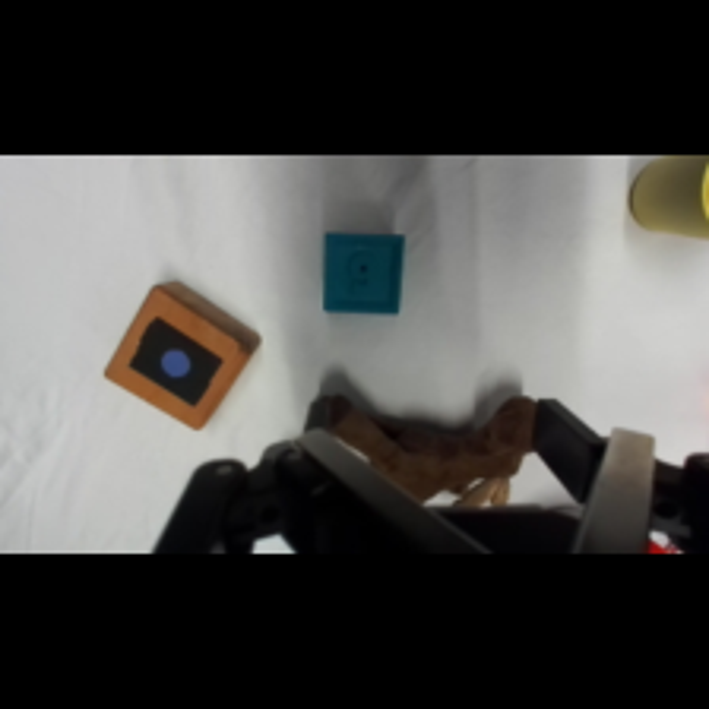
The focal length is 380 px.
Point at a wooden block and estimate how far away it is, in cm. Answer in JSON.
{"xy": [181, 352], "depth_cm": 30.2}
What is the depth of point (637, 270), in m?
0.328
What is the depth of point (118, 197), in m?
0.306
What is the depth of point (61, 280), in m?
0.321
